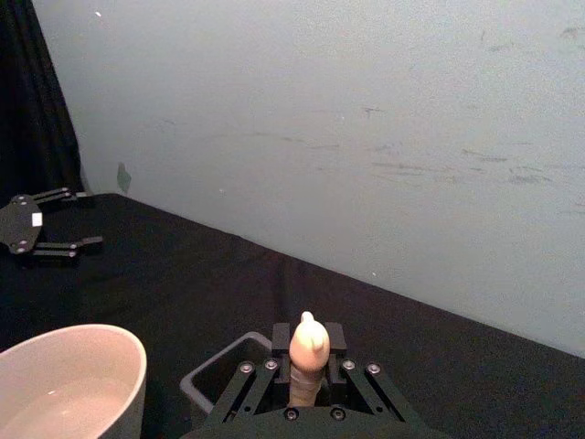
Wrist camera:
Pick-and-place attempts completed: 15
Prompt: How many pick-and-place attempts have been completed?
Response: 15 pick-and-place attempts have been completed.

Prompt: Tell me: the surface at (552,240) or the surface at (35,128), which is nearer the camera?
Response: The surface at (552,240)

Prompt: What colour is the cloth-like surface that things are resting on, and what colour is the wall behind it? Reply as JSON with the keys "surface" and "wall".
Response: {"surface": "black", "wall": "grey"}

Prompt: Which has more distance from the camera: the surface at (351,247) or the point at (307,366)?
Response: The surface at (351,247)

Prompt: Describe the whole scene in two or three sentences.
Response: A black gripper in the foreground has a pale pinkish, rounded object between its fingers, above a surface covered in black. A white bowl-like container and a dark open container with a grey rim are nearby, and another black mechanical gripper is at the left. A scuffed grey wall and a black curtain form the background.

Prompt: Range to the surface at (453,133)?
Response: 35.3 cm

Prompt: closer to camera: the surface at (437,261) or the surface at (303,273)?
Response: The surface at (437,261)

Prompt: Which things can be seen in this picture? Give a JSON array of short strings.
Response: ["white bowl-like container", "dark open container with a grey rim", "pale pinkish object between the gripper's fingers", "black gripper in the foreground", "black mechanical gripper at the left", "black curtain", "grey wall"]

